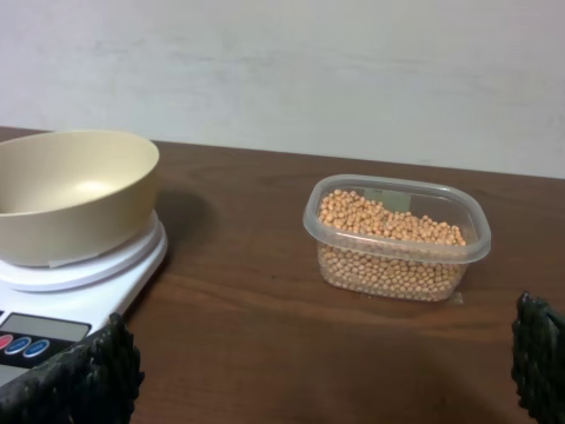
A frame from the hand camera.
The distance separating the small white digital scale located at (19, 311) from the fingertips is 11.7 in.
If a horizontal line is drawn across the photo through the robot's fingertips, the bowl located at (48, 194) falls above it.
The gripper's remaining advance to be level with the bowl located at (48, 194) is 10.9 in.
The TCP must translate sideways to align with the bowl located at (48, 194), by 10.5 in left.
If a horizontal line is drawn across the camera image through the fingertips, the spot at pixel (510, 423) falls below it.
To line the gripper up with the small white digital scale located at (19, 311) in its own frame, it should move 8.8 in left and 4.6 in down.
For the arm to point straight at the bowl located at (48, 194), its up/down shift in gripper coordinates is 2.9 in down.
